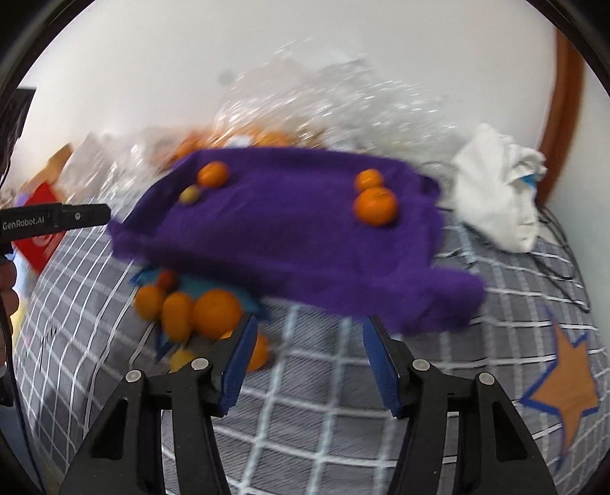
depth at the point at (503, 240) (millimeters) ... 198
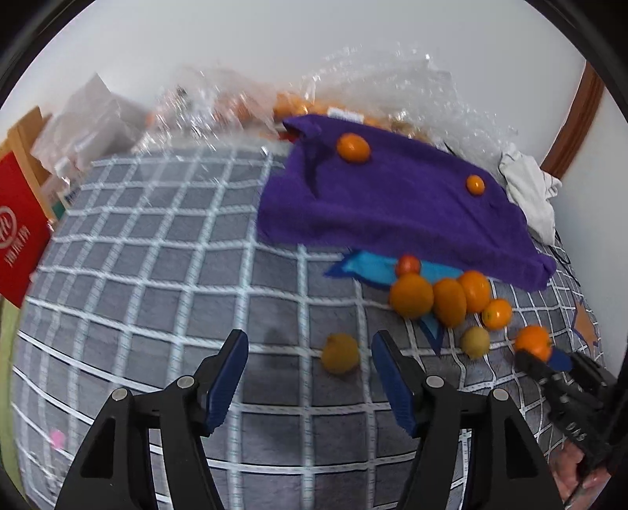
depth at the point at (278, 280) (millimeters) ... 172
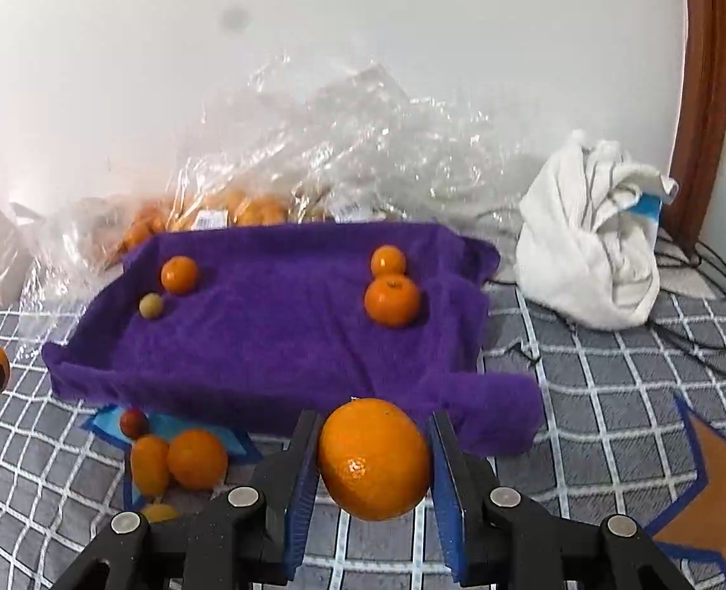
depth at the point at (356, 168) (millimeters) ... 428
